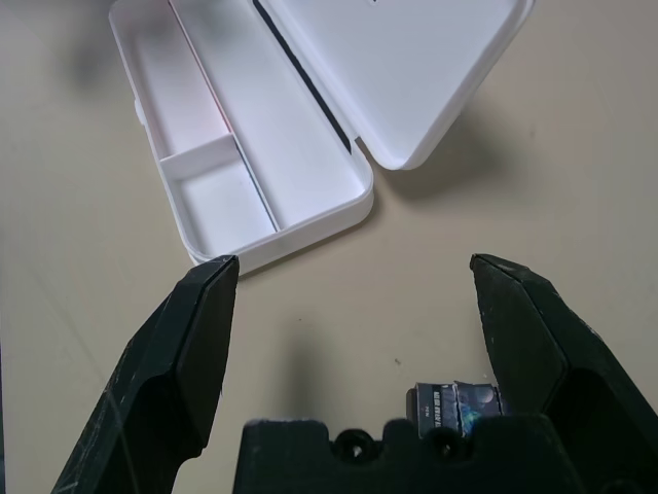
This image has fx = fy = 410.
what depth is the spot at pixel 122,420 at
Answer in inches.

2.6

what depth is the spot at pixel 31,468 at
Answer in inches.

5.6

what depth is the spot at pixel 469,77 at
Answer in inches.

5.4

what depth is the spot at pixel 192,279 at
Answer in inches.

3.9

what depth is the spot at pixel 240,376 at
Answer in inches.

6.1

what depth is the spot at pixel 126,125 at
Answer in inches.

8.6

